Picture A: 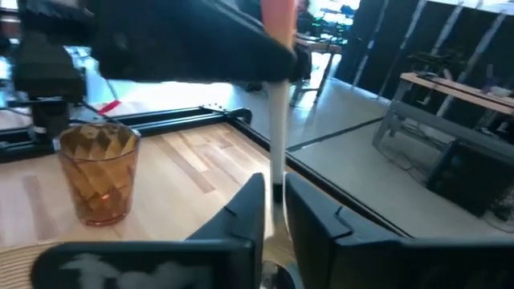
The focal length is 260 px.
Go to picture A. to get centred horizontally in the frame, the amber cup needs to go right.
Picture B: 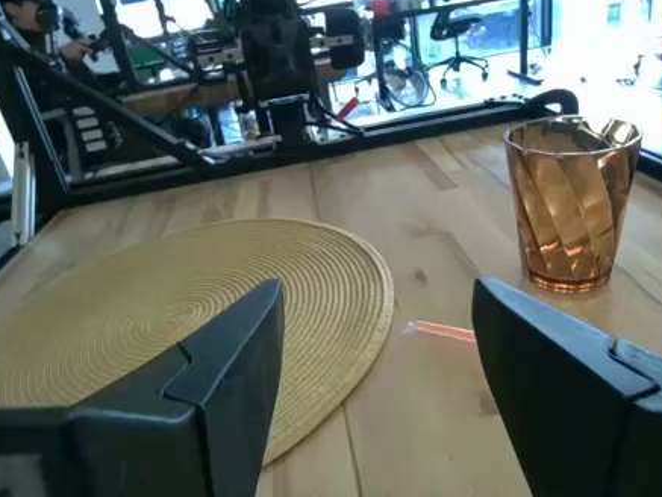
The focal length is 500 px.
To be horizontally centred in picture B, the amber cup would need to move left.
